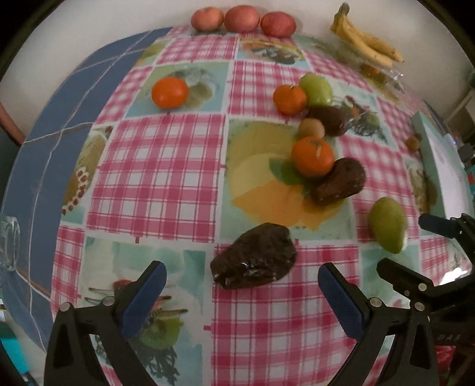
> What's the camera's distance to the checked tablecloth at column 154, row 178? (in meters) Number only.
0.138
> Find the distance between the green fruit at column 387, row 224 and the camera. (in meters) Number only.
0.114
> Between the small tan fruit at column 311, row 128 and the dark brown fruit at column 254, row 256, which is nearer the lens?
dark brown fruit
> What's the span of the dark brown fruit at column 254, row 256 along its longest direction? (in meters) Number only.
0.052
